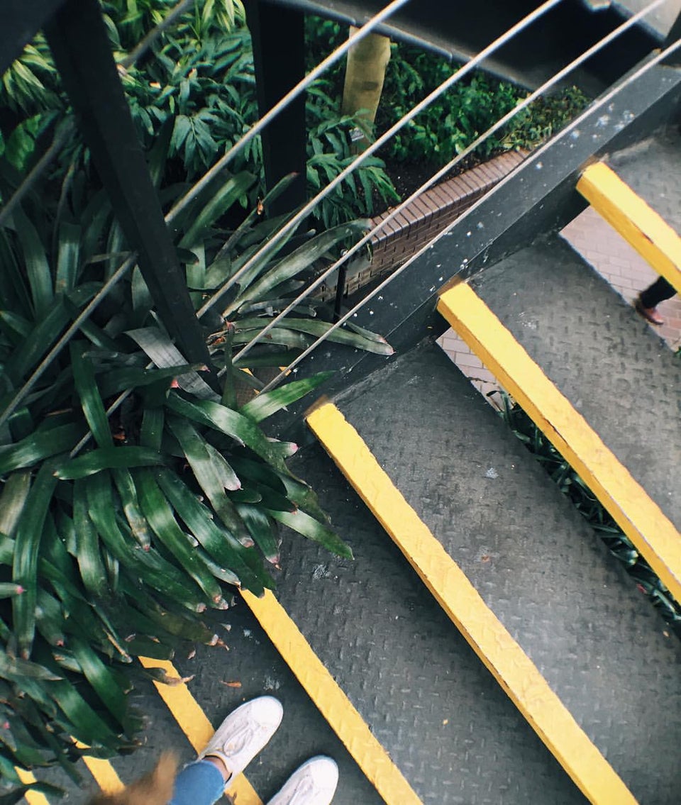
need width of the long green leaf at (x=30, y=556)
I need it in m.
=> Roughly 0.05 m
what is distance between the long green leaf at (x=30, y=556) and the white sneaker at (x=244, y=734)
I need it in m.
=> Roughly 0.77 m
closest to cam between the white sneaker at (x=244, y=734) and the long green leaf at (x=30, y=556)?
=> The long green leaf
